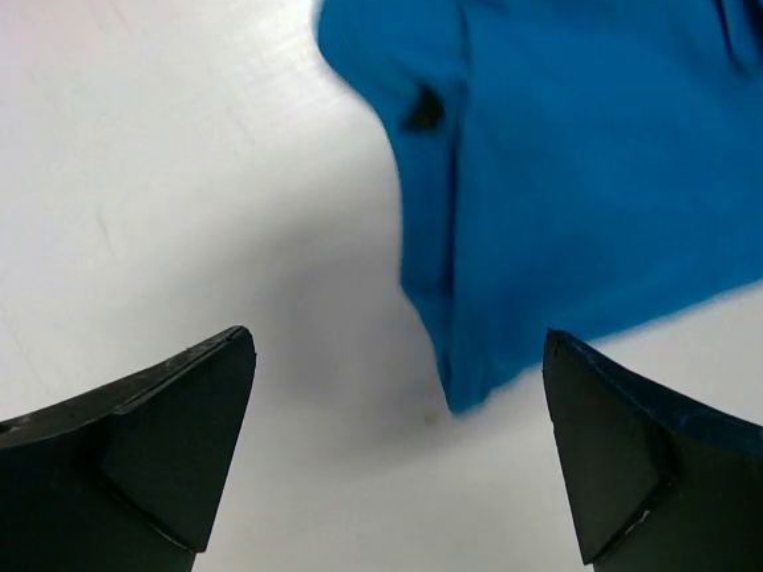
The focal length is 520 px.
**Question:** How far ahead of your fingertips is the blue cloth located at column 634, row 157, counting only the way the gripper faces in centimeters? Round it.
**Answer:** 9 cm

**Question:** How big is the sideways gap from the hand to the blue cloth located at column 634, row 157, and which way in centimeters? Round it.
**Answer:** 9 cm right

